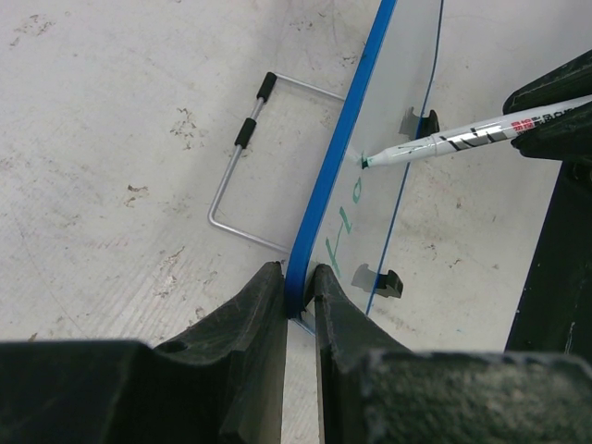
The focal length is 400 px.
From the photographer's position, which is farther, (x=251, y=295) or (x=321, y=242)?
(x=321, y=242)

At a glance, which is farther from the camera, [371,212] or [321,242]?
[371,212]

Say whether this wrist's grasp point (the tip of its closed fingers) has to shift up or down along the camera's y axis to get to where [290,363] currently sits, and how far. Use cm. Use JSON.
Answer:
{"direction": "down", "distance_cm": 9.3}

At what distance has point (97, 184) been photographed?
0.31 m

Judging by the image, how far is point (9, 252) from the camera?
286 mm

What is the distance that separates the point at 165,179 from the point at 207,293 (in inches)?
3.82

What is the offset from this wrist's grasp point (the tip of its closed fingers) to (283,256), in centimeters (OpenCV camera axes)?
(-1.1, 1.0, 18.3)

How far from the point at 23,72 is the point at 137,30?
9.5 centimetres

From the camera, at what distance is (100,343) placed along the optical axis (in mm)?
36

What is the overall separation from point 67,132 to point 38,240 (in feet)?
0.28

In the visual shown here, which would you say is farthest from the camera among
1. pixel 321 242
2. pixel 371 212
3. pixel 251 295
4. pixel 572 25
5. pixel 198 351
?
pixel 572 25

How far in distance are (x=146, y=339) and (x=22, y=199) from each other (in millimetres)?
136

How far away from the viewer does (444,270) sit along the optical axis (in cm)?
36.8

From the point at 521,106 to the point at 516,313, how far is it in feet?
0.90

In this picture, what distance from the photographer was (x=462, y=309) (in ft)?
1.19

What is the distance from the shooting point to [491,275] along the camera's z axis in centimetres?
38.0

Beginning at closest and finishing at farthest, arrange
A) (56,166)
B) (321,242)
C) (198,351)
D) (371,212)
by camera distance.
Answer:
(198,351) → (321,242) → (371,212) → (56,166)

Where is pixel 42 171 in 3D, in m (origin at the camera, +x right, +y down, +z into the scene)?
(-0.189, -0.037, 0.304)

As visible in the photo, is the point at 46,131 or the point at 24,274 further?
the point at 46,131

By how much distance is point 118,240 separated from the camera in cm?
30.4

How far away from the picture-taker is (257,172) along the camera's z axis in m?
0.34

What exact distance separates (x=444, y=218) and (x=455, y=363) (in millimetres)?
373

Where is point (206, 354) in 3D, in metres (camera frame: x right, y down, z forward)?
(-0.015, 0.023, 0.070)

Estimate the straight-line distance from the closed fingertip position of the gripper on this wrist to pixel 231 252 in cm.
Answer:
18.1

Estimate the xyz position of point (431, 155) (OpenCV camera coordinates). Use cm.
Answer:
(6.0, -2.9, 17.4)

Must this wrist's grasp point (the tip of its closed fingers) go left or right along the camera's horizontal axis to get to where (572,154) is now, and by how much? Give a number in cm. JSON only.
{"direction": "right", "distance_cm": 11.8}

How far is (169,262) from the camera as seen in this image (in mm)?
309
